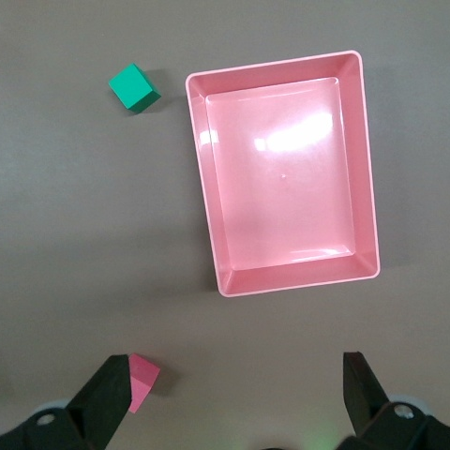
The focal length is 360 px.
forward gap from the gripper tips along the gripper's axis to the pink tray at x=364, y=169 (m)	0.371
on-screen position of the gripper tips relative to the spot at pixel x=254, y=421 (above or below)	above
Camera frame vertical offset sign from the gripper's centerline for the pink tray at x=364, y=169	up
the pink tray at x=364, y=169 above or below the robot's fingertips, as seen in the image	above
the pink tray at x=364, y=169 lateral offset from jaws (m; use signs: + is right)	0.163
